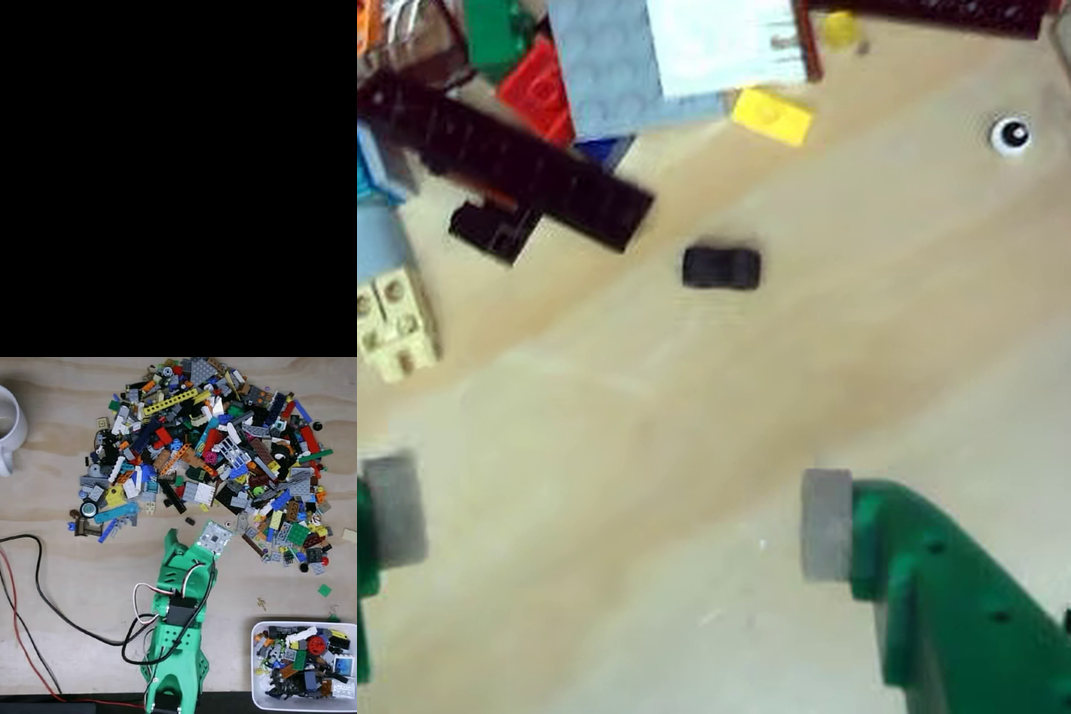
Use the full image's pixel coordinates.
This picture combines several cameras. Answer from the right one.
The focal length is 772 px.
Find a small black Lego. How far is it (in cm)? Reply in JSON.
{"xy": [719, 265], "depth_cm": 21.9}
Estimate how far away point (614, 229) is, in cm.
22.1
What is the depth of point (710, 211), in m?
0.23
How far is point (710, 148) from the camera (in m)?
0.23
